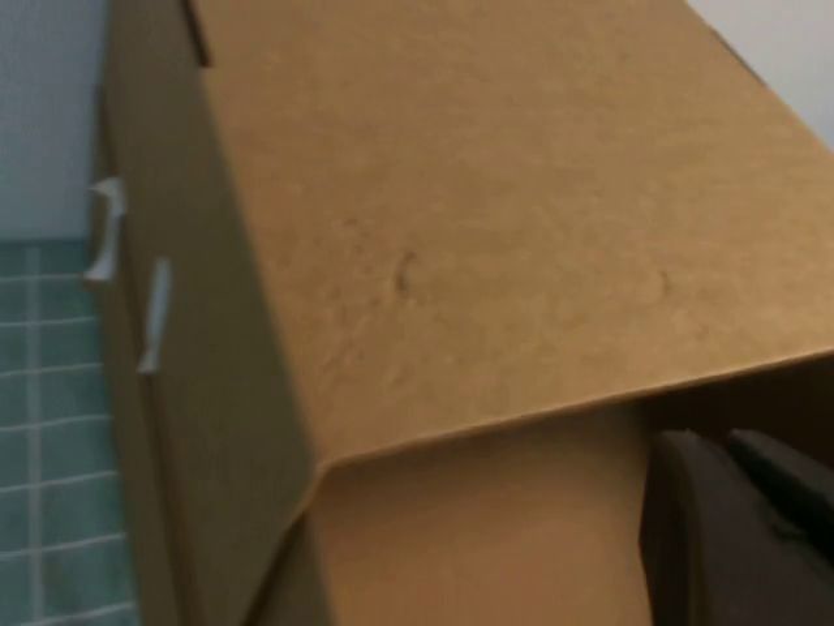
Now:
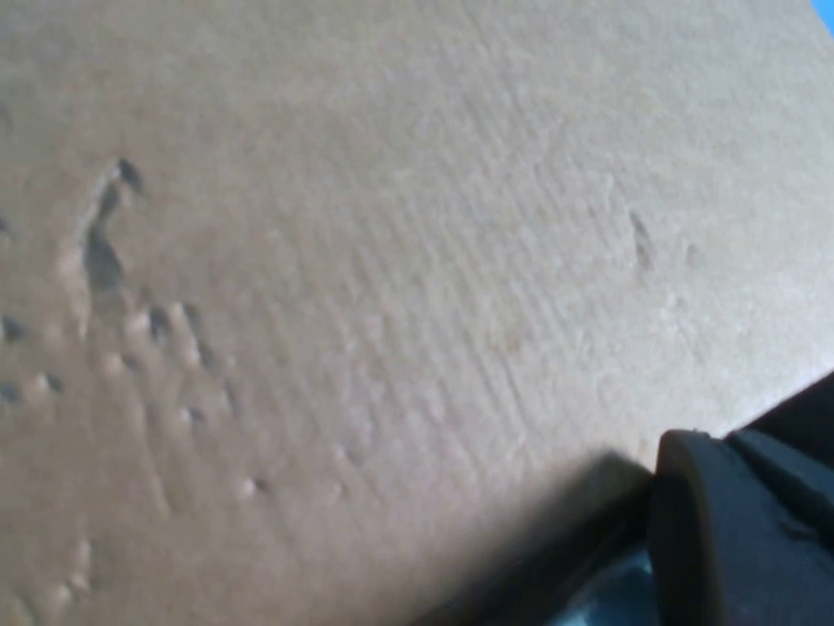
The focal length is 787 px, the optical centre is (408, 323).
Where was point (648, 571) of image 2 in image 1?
moved
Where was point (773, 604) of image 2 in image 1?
on the gripper
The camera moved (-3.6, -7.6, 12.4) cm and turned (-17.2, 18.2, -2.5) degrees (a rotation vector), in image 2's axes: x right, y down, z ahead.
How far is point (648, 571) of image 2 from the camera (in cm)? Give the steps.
Match in image 1: it moved, so can't triangulate
Depth by eye: about 11.0 cm
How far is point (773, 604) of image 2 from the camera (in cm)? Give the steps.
Match in image 1: it moves with the camera, so can't triangulate
Depth by eye: about 7.1 cm
